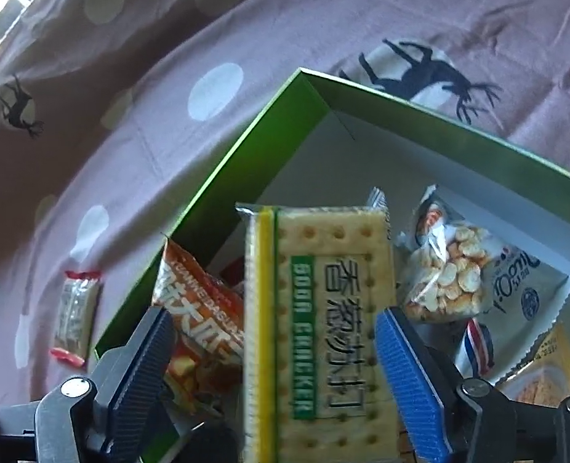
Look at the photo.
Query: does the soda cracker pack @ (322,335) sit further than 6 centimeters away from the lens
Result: yes
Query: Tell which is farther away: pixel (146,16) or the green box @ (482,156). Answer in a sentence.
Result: Between the green box @ (482,156) and pixel (146,16), the one that lies farther from the camera is pixel (146,16).
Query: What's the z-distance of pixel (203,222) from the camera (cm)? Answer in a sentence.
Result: The z-distance from the camera to pixel (203,222) is 20.2 centimeters.
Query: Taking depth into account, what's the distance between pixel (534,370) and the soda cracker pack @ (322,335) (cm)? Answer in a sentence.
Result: The straight-line distance between pixel (534,370) and the soda cracker pack @ (322,335) is 8.5 centimeters.
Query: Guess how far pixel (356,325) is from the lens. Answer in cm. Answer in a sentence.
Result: Pixel (356,325) has a depth from the camera of 13.4 centimeters.
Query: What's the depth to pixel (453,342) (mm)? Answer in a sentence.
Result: The range from the camera to pixel (453,342) is 131 millimeters.
